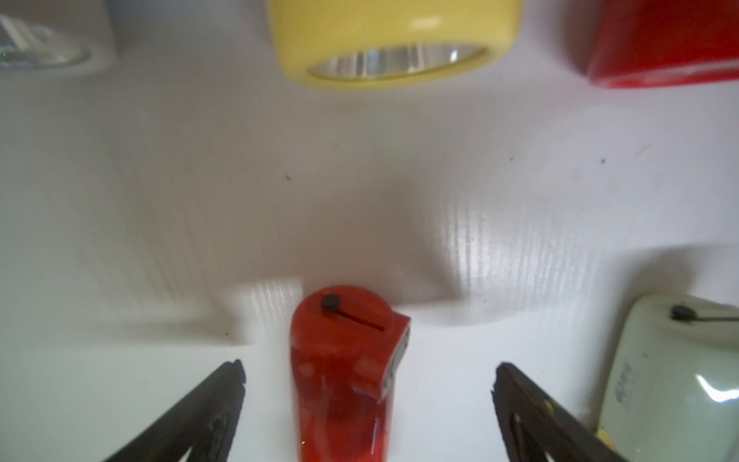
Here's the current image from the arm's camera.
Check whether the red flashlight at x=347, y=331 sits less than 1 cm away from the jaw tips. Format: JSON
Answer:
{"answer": false}
